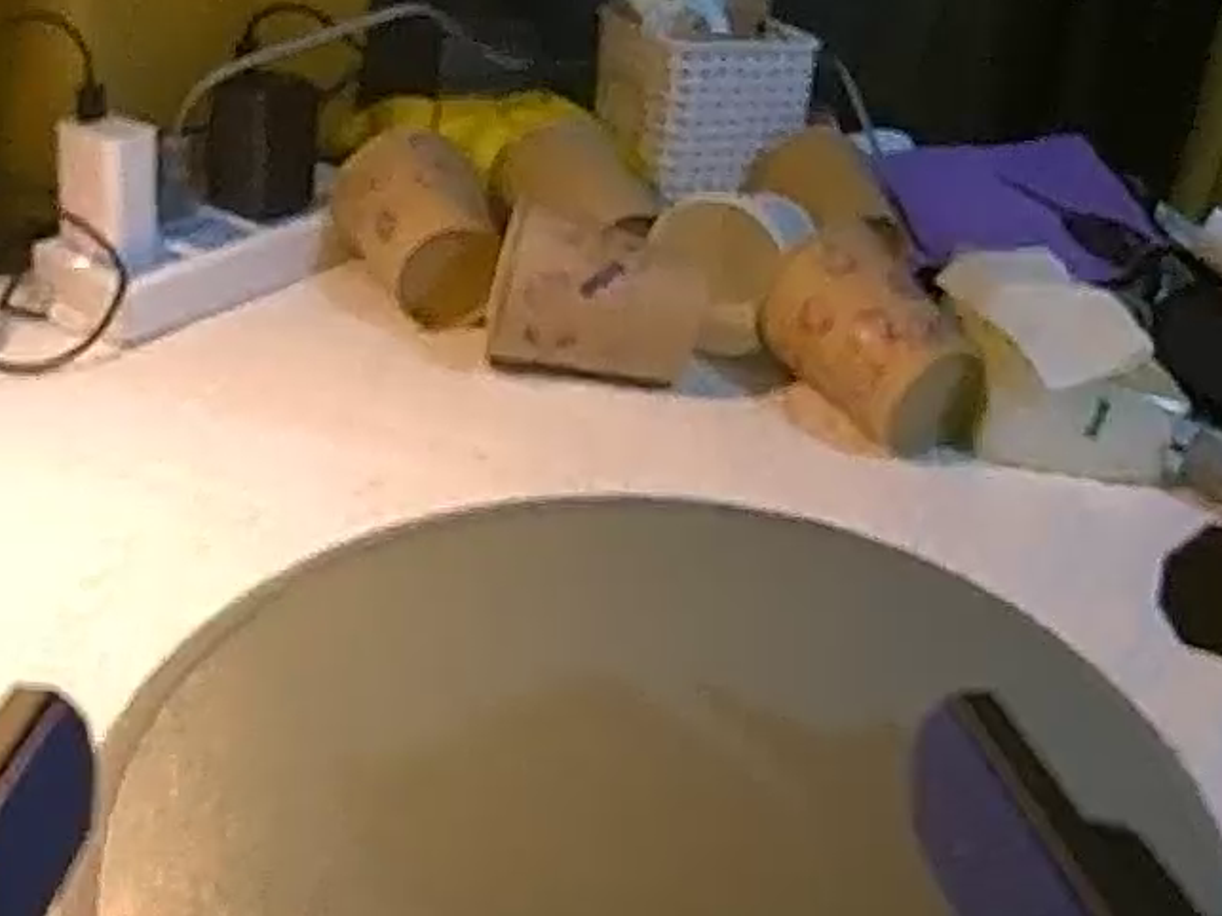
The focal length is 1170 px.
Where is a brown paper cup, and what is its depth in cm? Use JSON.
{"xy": [409, 204], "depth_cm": 51.3}
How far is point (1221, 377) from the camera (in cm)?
50.3
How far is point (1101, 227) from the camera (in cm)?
62.6
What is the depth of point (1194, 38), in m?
1.007
